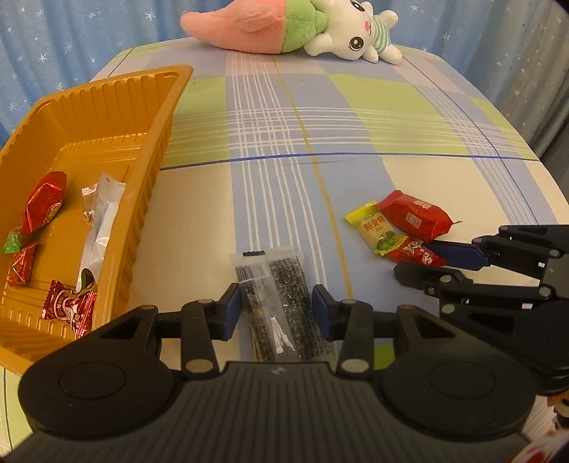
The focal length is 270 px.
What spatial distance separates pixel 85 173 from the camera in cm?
21.9

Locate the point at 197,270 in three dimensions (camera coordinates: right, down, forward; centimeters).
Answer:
(-5.6, 3.2, 17.9)

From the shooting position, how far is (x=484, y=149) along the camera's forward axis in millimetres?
280

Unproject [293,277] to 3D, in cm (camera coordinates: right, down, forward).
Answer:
(1.0, 3.1, 15.3)

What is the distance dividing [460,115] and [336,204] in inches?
12.10

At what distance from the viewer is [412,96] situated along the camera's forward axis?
1.085 feet

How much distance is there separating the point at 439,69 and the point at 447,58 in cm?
32.5

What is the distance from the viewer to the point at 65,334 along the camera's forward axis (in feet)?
0.453

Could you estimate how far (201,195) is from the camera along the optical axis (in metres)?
0.214

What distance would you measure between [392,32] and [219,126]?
0.585 m

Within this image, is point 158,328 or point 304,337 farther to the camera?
point 304,337

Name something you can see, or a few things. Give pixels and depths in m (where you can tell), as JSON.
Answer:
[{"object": "orange tray", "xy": [157, 142], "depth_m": 0.152}, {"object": "clear sesame bar", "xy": [277, 303]}]

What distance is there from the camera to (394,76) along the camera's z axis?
1.194ft

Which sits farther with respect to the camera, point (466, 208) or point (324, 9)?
point (324, 9)

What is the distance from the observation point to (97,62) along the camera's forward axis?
48.8 centimetres

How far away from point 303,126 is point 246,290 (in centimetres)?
19.2

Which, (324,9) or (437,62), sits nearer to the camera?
(324,9)

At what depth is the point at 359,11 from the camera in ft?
1.020
